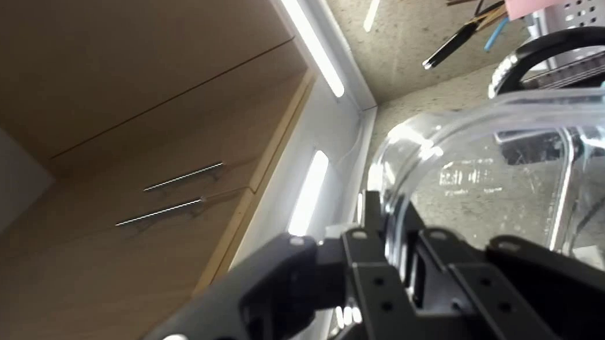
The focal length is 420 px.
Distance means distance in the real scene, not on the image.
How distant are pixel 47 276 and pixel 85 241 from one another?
85mm

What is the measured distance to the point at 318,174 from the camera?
92.0 cm

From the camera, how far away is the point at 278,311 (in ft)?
0.37

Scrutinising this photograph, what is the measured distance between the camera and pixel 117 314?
550mm

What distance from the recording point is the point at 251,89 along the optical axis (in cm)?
99.6

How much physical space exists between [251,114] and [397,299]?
2.703 ft

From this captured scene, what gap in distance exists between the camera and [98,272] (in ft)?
2.22

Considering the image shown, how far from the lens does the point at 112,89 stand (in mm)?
1102

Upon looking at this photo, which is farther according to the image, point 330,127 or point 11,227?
point 11,227

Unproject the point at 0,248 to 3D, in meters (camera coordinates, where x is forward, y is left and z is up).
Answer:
(1.079, 0.764, -0.200)

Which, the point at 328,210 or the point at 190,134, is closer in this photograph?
the point at 328,210

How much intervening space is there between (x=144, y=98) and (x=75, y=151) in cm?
35.5

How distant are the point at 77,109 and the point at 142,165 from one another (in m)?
0.33

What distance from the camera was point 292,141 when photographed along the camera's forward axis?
814mm

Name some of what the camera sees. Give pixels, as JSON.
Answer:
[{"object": "clear bowl", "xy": [472, 201]}]

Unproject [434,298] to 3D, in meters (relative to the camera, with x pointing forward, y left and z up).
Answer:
(0.120, -0.038, -0.037)

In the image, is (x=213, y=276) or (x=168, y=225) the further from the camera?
(x=168, y=225)

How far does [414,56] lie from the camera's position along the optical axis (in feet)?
3.81
